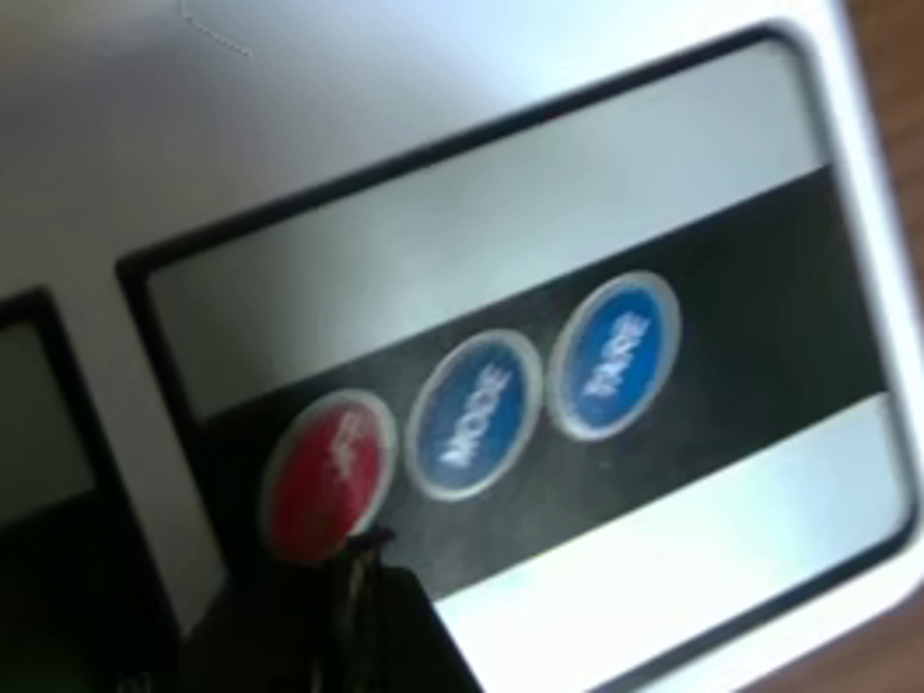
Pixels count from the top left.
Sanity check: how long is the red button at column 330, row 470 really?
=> 0.016m
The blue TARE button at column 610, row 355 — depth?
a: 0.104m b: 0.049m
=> a
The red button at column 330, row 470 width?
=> 0.010m
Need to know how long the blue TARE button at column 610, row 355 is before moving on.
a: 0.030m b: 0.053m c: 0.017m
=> c
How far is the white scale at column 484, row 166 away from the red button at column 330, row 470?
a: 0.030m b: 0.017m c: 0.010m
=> a
